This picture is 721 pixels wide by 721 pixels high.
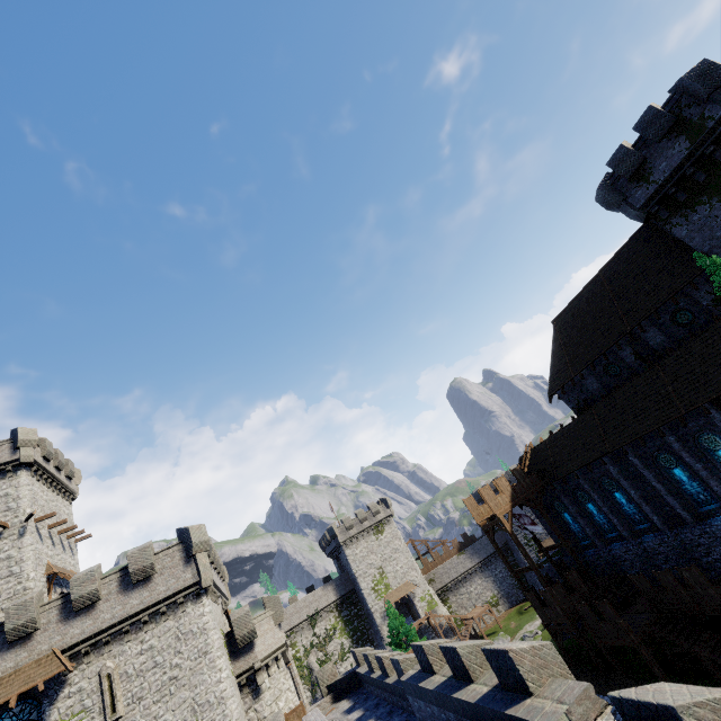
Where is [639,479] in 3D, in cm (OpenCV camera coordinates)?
(1986, 846, 2567)

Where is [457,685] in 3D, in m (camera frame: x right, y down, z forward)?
(3.04, 10.14, 11.24)

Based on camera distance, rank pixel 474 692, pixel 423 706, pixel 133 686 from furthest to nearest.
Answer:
pixel 133 686 > pixel 423 706 > pixel 474 692

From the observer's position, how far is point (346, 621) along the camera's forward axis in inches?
2095

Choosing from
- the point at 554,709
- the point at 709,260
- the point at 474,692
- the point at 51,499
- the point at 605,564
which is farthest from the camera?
the point at 51,499

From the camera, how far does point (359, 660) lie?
23.9 metres

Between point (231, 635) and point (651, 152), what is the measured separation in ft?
139

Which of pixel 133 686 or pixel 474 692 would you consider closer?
pixel 474 692

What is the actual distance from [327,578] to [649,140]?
6588 centimetres

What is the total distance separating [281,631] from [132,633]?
36.2 ft

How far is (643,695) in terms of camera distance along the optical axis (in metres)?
6.07

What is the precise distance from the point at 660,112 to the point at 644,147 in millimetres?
1867

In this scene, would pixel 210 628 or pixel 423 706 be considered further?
pixel 210 628

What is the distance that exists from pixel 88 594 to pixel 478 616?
163 feet

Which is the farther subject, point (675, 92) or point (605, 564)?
point (605, 564)

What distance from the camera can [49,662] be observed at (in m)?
19.5

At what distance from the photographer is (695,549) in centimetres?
2312

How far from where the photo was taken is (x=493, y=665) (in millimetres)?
9531

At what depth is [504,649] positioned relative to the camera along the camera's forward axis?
8.97 m

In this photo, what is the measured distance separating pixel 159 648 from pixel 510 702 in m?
21.9

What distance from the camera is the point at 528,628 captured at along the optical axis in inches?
1838

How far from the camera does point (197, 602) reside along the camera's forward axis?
23000mm

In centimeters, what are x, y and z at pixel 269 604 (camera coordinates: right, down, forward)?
(-722, 1943, 2872)
